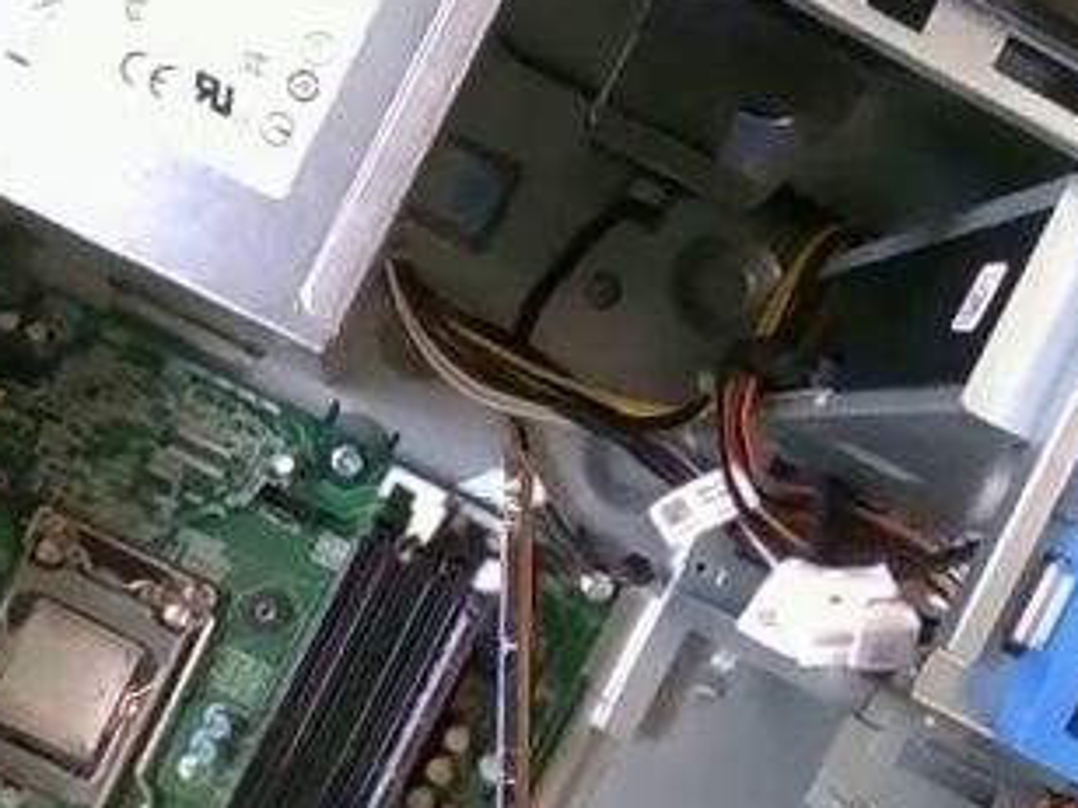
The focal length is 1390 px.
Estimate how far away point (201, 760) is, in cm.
35.4
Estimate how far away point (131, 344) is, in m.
0.351
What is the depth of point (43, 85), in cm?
20.7
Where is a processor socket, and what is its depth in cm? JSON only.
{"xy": [89, 655], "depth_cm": 34.9}
